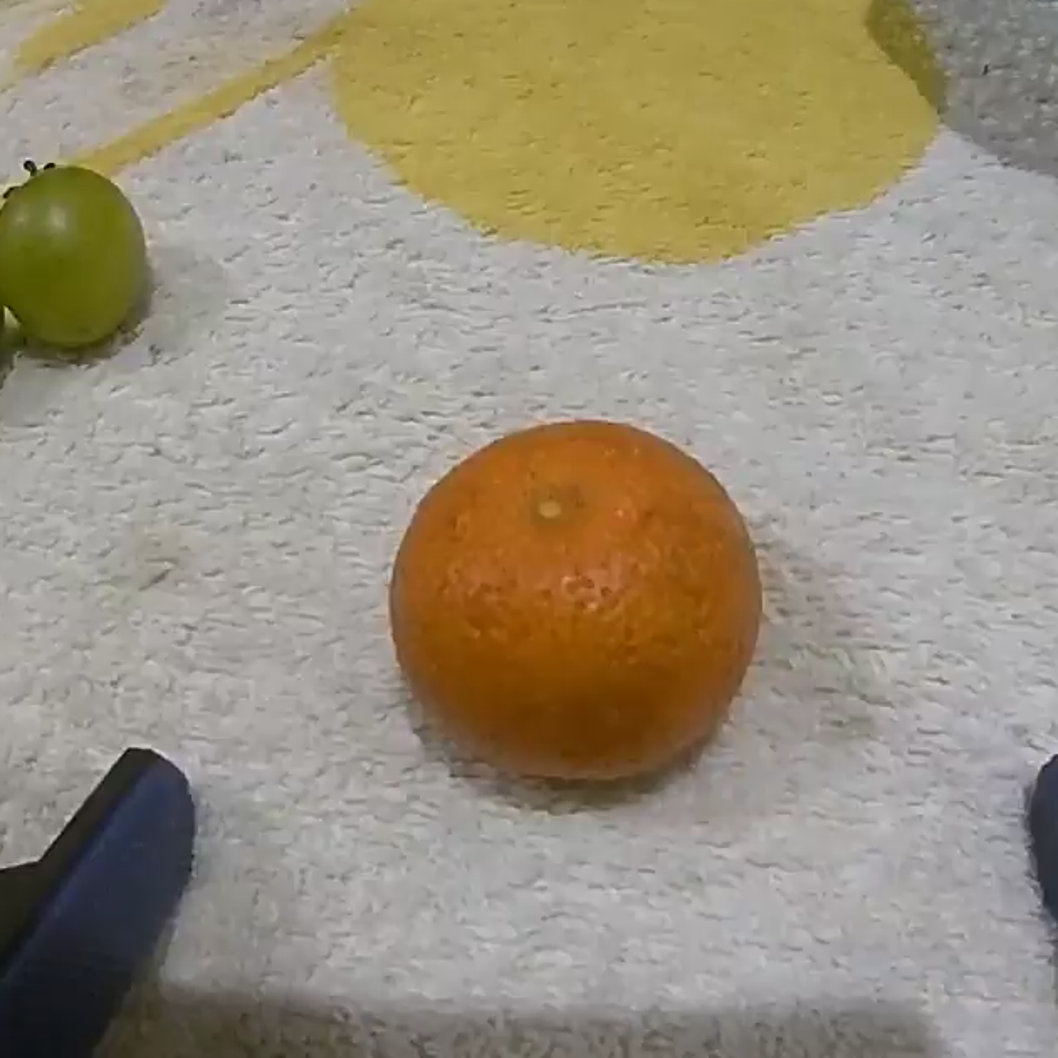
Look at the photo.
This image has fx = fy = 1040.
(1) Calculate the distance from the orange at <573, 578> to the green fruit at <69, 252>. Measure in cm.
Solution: approx 10.5 cm
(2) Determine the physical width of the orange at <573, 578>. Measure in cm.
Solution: I'd say 3.7 cm.
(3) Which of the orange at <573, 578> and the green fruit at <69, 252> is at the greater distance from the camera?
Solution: Probably the green fruit.
